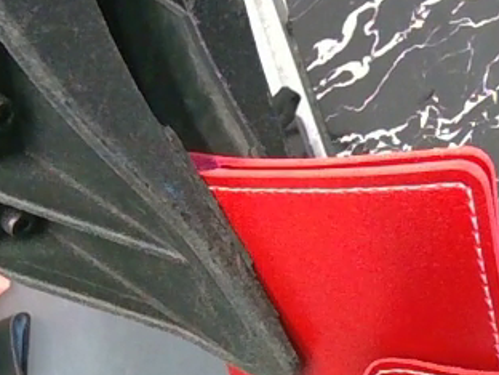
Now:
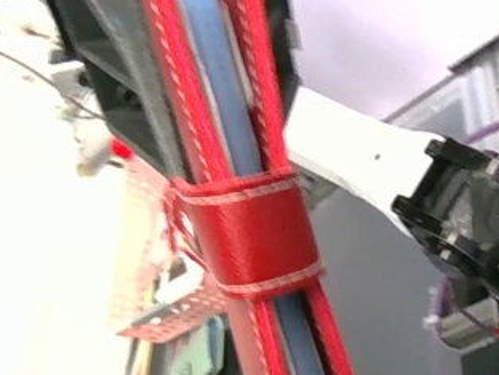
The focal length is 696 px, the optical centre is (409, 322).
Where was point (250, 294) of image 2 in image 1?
moved
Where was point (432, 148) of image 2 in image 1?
hidden
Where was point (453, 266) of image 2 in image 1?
hidden
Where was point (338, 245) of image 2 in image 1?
hidden
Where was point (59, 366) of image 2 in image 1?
out of view
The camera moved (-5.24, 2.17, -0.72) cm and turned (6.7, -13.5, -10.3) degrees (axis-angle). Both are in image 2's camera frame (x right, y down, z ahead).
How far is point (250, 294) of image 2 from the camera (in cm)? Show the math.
In image 1: it moved, so can't triangulate
Depth: about 12.4 cm
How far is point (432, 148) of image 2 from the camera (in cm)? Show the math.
In image 1: hidden, so can't triangulate
Depth: about 47.5 cm
